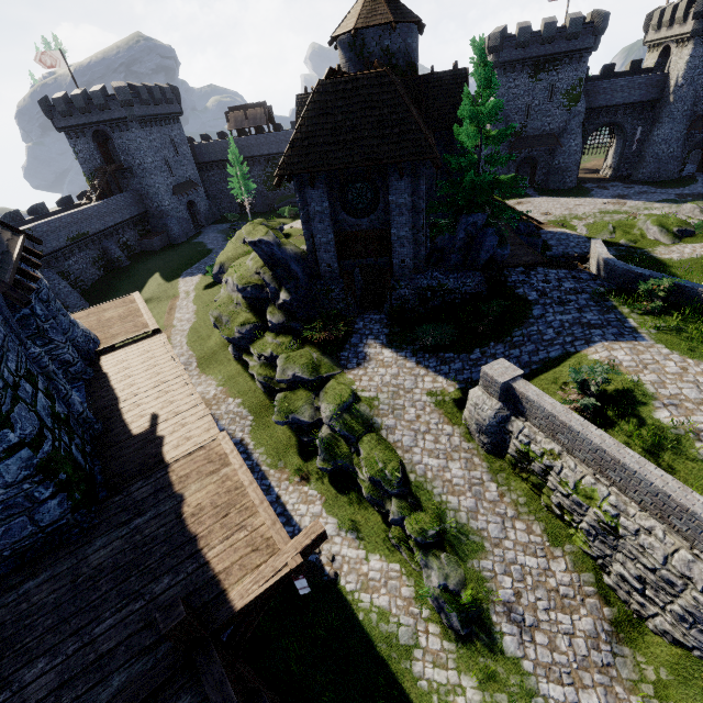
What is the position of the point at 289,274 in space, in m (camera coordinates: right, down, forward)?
(-3.29, -4.11, 18.66)

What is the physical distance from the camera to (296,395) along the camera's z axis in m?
16.1

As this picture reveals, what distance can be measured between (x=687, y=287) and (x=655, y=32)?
52.2 meters

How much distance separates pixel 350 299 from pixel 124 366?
10854 mm

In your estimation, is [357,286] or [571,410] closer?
[571,410]

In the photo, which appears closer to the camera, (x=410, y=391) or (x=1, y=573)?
(x=1, y=573)

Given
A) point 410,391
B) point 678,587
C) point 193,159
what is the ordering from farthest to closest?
point 193,159
point 410,391
point 678,587

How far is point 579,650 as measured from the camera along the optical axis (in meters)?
9.18

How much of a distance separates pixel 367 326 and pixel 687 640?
1486cm

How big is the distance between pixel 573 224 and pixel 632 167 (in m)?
25.0

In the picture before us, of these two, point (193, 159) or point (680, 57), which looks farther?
point (193, 159)

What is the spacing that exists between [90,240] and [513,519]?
47.1 meters

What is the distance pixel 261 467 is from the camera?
15477 millimetres

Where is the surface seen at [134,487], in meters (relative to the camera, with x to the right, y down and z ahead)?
(-4.99, 3.12, 8.09)

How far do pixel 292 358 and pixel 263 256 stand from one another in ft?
19.7

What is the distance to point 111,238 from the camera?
41.5m

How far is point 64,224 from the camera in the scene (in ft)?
116

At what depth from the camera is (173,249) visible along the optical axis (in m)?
44.4

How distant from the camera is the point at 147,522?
24.0ft

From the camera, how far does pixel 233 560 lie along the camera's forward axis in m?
6.46

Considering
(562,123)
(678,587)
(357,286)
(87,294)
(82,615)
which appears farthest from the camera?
(562,123)

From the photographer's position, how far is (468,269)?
57.5 feet

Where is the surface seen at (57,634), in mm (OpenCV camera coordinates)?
(-4878, 4696, 5836)
